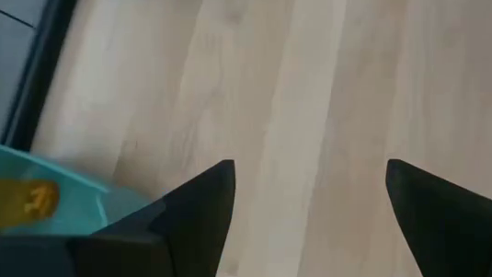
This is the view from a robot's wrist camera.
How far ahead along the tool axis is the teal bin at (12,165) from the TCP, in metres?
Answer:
0.148
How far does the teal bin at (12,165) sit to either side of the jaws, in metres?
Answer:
left by 0.266
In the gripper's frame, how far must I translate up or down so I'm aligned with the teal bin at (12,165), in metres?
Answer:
down by 0.076
